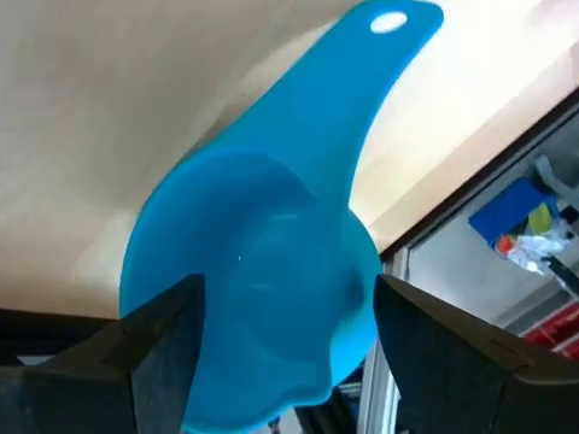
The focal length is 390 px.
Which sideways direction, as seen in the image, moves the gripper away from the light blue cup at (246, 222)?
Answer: right
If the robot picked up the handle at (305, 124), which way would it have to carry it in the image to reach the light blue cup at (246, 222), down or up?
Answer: down
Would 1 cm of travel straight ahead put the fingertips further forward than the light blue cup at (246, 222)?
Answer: nope
